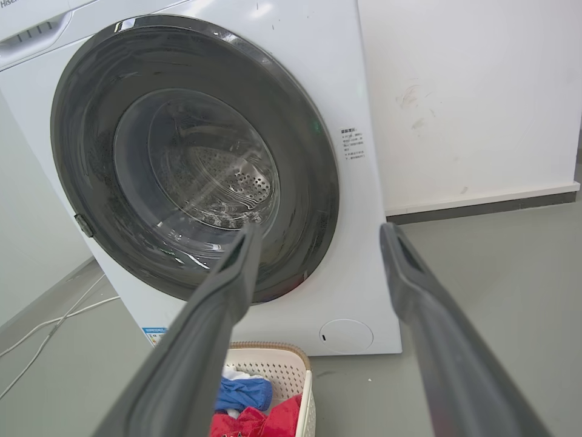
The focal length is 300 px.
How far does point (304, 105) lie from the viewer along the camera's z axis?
0.385 meters

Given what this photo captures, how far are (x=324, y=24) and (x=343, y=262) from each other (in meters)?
0.369

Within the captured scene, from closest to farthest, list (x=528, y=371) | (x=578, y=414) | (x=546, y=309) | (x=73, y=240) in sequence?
(x=578, y=414) → (x=528, y=371) → (x=546, y=309) → (x=73, y=240)

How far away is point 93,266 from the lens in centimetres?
143.6

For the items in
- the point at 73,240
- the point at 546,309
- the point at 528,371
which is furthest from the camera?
the point at 73,240

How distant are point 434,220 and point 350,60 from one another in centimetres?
87.1

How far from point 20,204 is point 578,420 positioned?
1720mm

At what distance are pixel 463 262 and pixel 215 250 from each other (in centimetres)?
71.3

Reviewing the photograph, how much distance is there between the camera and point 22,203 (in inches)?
46.80

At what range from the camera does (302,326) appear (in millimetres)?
640

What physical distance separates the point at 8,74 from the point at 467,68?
107.1 cm

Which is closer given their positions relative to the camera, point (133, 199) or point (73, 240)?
point (133, 199)

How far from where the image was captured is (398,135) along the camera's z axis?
986 millimetres

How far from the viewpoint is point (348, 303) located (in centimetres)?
58.3

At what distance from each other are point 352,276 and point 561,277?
23.74 inches

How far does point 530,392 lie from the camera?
50.3 cm

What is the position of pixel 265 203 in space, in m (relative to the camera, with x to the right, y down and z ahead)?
(-0.047, -0.028, 0.564)

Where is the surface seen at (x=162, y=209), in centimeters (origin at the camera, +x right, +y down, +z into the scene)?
(-26.0, -1.8, 62.9)

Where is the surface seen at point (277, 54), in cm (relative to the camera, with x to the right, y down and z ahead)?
(-1.8, -22.0, 40.0)

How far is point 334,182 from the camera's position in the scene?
0.421 m

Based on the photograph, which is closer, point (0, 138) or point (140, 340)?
point (140, 340)

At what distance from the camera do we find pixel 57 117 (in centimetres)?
48.4

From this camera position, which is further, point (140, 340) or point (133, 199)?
point (140, 340)
